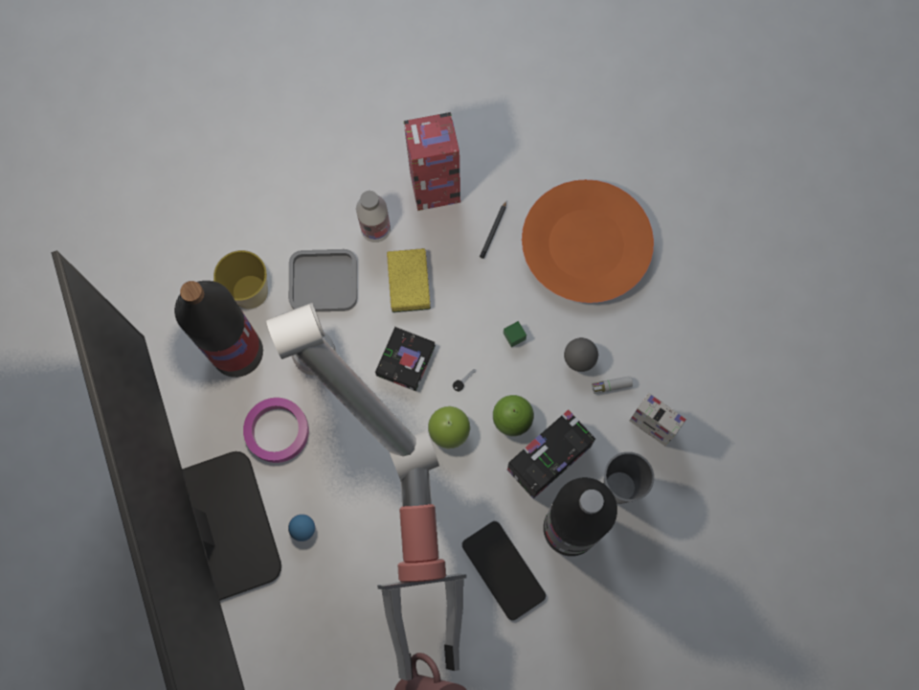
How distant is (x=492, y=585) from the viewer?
167.1cm

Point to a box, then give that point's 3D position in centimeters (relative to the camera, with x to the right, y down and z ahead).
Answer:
(657, 420), at (30.7, 11.7, 165.6)

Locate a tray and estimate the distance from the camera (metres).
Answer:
[323, 280], 1.822 metres

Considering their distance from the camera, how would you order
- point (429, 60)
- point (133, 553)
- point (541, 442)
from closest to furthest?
point (133, 553) → point (541, 442) → point (429, 60)

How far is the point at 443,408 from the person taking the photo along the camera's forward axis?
1706 millimetres

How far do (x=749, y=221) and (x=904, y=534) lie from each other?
1.879ft

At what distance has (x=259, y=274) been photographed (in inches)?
71.08

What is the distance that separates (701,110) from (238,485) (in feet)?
3.393

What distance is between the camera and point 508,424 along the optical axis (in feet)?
5.557

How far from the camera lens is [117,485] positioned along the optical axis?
122.0 centimetres

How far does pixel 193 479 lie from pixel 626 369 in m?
0.729

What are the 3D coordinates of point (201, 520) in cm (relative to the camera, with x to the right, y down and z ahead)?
(-39.9, 27.2, 165.2)

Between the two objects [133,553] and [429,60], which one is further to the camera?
[429,60]

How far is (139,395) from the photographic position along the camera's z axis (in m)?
1.474

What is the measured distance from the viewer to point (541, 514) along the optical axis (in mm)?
1710

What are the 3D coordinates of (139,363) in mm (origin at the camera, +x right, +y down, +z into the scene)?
(-463, 27, 1544)

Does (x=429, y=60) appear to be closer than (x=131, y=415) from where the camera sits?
No

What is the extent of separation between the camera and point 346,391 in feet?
4.714

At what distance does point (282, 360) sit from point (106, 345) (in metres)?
0.432
